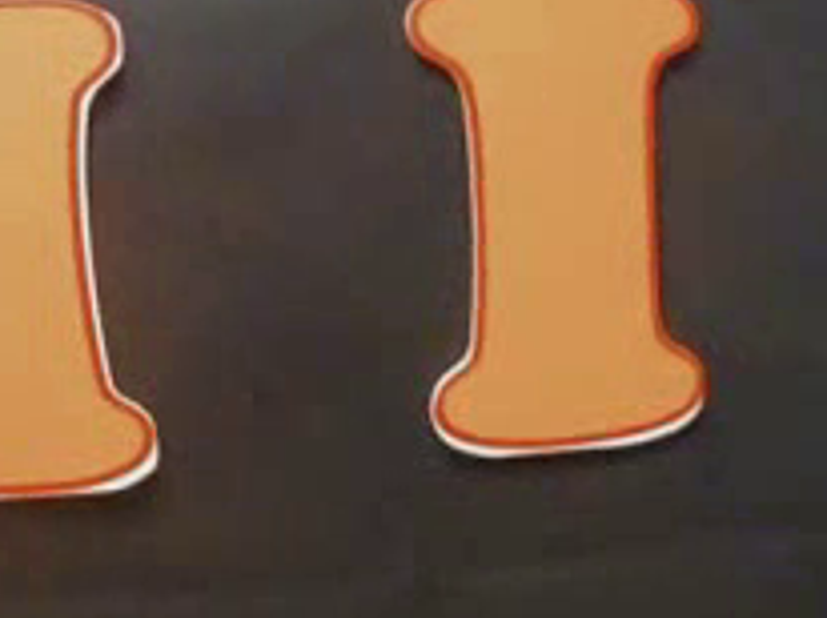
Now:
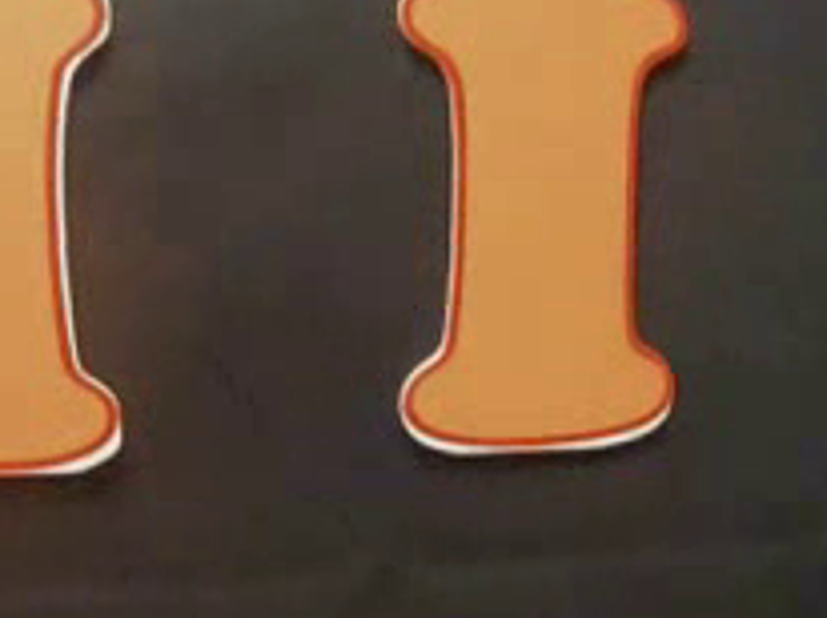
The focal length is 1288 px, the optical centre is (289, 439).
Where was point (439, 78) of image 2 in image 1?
[452, 86]
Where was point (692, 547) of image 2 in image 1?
[730, 540]
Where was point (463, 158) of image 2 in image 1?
[480, 164]
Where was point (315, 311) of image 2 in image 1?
[343, 322]
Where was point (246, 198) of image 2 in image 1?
[267, 216]
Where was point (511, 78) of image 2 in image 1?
[524, 82]
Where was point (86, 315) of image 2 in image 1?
[117, 337]
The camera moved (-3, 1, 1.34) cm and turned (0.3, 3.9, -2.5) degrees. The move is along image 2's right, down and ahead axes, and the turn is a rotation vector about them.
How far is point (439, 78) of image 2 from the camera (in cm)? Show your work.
Match in image 1: (452, 86)
Lens distortion: too large to triangulate
Depth ≈ 66.4 cm
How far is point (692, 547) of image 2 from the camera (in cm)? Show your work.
Match in image 1: (730, 540)
Lens distortion: too large to triangulate
Depth ≈ 75.1 cm
